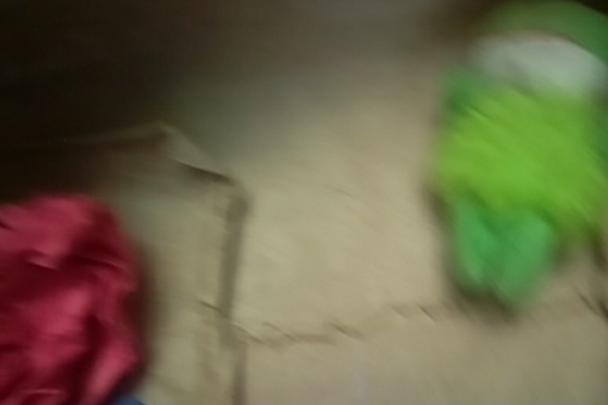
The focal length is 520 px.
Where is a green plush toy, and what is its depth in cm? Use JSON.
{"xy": [537, 137], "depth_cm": 11.6}
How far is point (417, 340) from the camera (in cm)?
13.9
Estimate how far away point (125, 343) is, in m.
0.115
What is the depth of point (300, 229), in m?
0.141
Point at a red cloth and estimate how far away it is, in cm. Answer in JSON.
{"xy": [3, 301], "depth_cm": 9.8}
